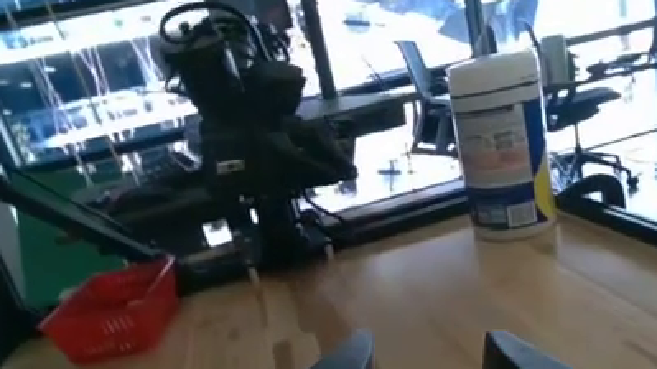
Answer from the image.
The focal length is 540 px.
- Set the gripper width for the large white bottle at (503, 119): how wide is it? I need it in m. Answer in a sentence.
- A gripper closing on the large white bottle at (503, 119) needs an opening of about 0.101 m.
